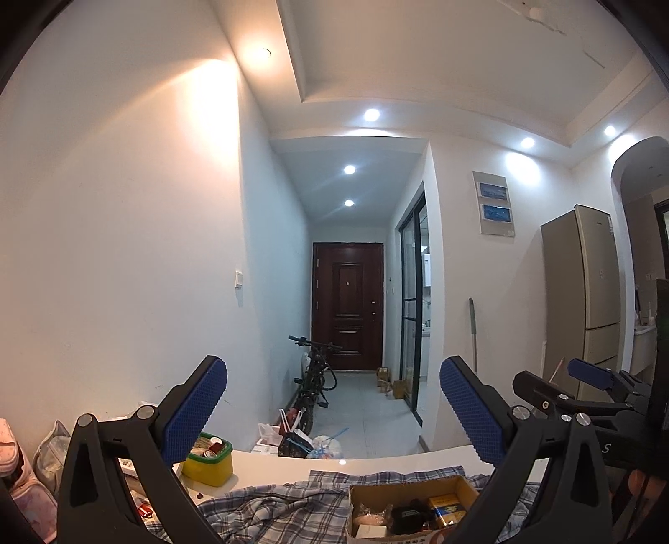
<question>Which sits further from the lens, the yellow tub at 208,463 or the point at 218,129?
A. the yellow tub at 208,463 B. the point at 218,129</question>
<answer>B</answer>
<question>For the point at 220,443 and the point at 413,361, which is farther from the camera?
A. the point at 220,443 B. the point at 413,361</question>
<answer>B</answer>
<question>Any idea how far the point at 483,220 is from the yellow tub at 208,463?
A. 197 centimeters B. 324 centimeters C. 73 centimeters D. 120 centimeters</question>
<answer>A</answer>
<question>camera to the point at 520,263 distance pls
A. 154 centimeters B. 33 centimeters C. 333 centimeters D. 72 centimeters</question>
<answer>A</answer>
